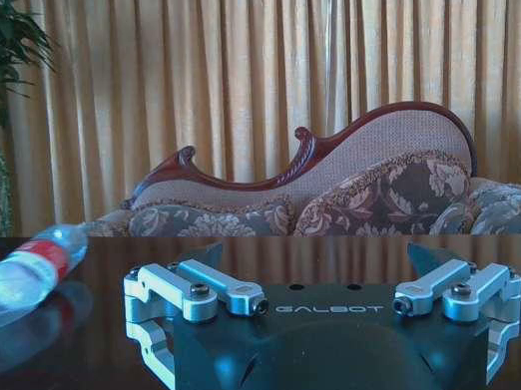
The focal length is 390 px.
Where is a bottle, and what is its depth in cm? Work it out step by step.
Pixel: (27, 268)
Opposite edges: (12, 251), (45, 297)
Size in pixels = √((45 − 12)² + (297 − 251)²) = 57 px
Physical size ≈ 6.7 cm
Depth = focal length × physical size ÷ size in pixels = 390 × 6.7 ÷ 57 = 45.8 cm
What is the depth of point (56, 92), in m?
2.447
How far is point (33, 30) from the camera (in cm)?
191.0
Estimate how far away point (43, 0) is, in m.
2.383
